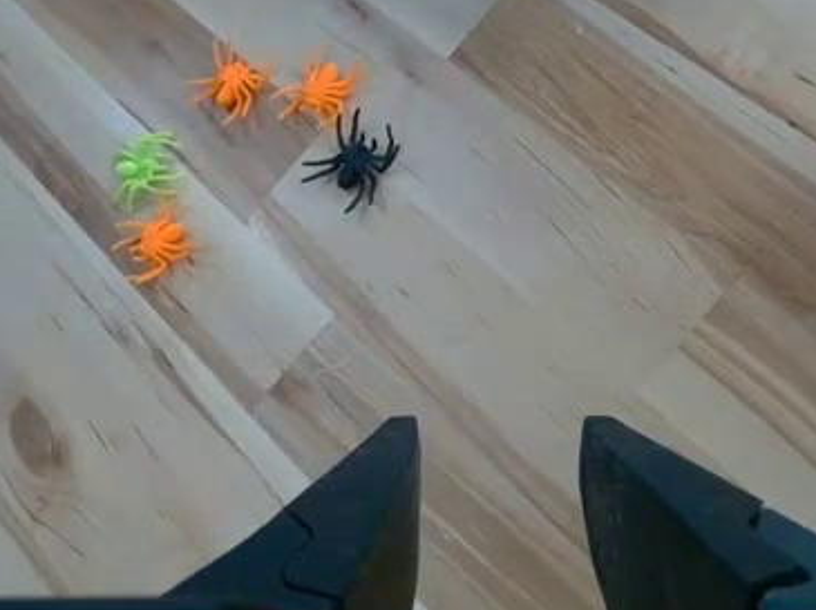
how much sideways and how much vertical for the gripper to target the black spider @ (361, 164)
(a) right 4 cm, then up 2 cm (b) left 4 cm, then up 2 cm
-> (b) left 4 cm, then up 2 cm
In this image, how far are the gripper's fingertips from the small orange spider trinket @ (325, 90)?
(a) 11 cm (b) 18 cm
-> (b) 18 cm
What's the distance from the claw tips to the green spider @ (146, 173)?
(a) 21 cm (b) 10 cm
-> (a) 21 cm
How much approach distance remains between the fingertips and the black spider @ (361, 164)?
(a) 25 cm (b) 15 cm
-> (b) 15 cm
